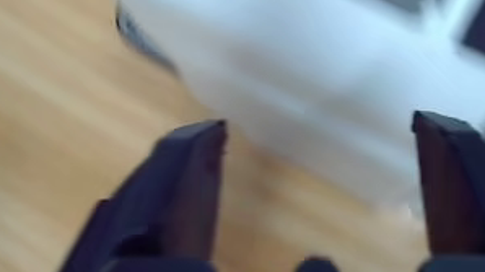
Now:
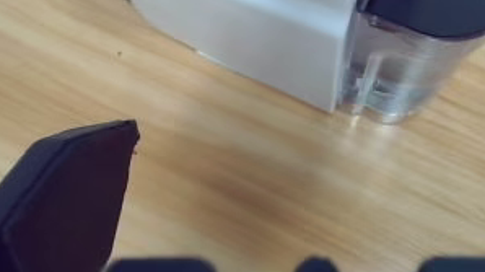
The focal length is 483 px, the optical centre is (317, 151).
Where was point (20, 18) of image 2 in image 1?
[65, 86]
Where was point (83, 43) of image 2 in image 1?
[130, 118]
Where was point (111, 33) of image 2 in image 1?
[159, 109]
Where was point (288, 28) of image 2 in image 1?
[367, 158]
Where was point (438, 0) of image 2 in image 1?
out of view
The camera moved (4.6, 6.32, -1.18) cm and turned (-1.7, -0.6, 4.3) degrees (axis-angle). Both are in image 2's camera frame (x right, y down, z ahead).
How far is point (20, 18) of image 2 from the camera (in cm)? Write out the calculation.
Same point in image 1: (65, 86)
Lens distortion: small
Corrected for the turn = (65, 86) rotated by (1.7, 0.6, -4.3) degrees = (66, 91)
Shift in y = 91 - 18 = 73 px
Pixels from centre = 91 - 151 = -60 px
Depth = (focal length · move down - pixels from centre · move ahead) / shift = (483 · 6.32 - (-60) · (-1.18)) / 73 = (3052.56 - 70.8) / 73 = 2981.76 / 73 = 40.8 cm
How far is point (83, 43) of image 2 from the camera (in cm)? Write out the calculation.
Same point in image 1: (130, 118)
Lens distortion: small
Corrected for the turn = (130, 118) rotated by (1.7, 0.6, -4.3) degrees = (133, 118)
Shift in y = 118 - 43 = 75 px
Pixels from centre = 118 - 151 = -33 px
Depth = (focal length · move down - pixels from centre · move ahead) / shift = (483 · 6.32 - (-33) · (-1.18)) / 75 = (3052.56 - 38.94) / 75 = 3013.62 / 75 = 40.2 cm
